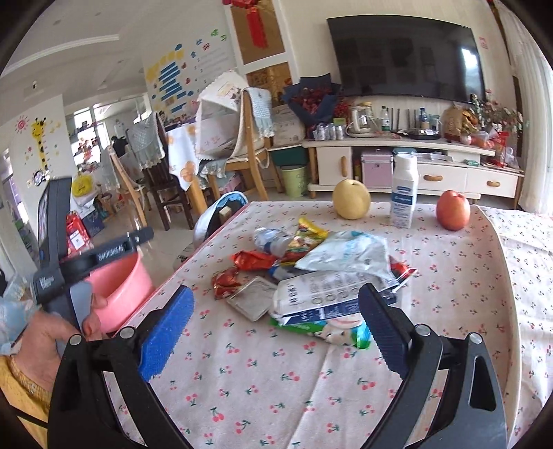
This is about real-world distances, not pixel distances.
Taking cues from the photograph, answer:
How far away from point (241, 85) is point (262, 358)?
1.529 m

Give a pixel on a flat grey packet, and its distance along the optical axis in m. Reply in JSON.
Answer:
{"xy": [254, 301], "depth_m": 0.274}

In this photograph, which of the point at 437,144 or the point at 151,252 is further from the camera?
the point at 151,252

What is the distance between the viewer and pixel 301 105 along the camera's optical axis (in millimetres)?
1299

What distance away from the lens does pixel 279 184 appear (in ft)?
5.979

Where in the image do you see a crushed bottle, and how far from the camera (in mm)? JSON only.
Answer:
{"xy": [273, 238], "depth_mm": 361}

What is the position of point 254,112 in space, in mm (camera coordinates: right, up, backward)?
(-153, 753, -1233)

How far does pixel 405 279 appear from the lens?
230 mm

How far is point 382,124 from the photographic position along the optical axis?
50.96 inches

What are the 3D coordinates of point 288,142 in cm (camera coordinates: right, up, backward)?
(7.8, 67.5, -156.5)

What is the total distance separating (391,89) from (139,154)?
1.913m

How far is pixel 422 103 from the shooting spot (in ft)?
3.663

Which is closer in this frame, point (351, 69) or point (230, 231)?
point (230, 231)

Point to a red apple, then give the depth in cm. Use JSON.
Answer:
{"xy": [452, 209], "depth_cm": 29.6}

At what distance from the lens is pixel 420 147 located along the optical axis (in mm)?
1090

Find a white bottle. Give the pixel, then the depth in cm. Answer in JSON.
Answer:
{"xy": [402, 192], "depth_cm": 32.9}

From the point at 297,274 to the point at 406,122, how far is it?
1635mm

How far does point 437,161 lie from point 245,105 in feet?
4.326

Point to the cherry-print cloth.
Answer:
(449,328)

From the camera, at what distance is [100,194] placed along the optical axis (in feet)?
8.051

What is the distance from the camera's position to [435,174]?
3.602 feet

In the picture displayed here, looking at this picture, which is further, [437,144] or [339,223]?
[437,144]

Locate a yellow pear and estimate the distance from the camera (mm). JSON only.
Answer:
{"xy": [350, 204], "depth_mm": 394}
